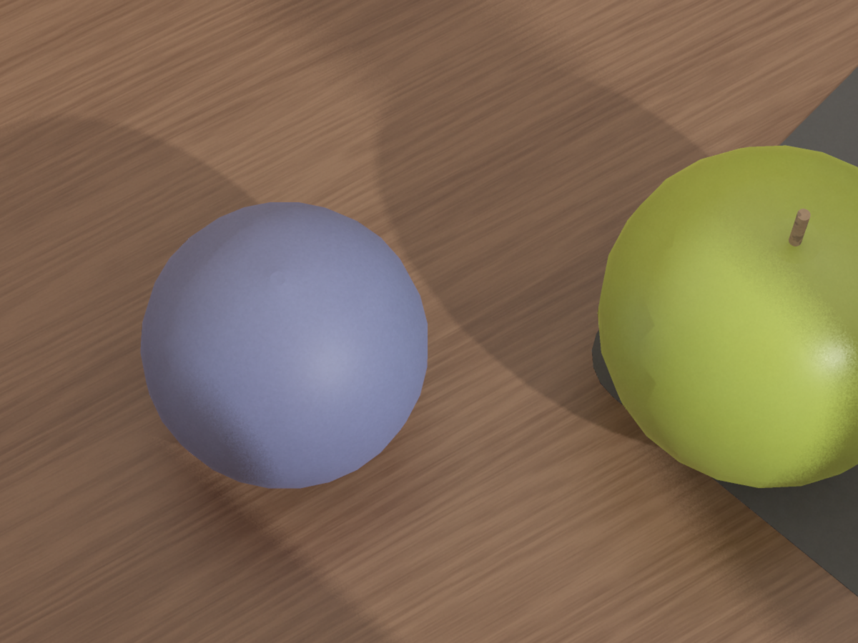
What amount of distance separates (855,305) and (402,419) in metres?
0.092

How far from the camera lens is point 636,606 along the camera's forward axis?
1.471ft

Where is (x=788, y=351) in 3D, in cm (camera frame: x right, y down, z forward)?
(6.8, 0.6, 40.9)

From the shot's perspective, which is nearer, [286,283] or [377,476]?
[286,283]

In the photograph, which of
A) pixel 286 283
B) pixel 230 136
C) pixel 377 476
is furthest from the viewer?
pixel 230 136

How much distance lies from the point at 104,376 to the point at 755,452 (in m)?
0.143

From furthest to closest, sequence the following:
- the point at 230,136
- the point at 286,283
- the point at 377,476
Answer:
1. the point at 230,136
2. the point at 377,476
3. the point at 286,283

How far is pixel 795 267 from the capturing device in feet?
1.348

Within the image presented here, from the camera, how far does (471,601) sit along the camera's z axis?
1.471 feet

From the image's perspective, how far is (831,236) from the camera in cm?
41.4

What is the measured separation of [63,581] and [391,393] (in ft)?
0.271

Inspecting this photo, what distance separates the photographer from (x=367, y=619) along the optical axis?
44.6cm

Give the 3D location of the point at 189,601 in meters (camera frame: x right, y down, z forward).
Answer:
(-0.049, 0.058, 0.448)

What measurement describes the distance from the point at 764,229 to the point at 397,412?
0.264ft

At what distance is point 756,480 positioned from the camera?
0.431 m

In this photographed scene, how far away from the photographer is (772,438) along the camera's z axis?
417 millimetres

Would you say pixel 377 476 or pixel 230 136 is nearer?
pixel 377 476

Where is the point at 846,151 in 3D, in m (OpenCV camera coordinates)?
(0.096, -0.039, 0.497)

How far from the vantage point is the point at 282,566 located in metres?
0.451

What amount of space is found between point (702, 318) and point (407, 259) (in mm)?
92

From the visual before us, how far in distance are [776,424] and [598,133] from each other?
109 millimetres

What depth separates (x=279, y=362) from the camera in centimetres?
41.3
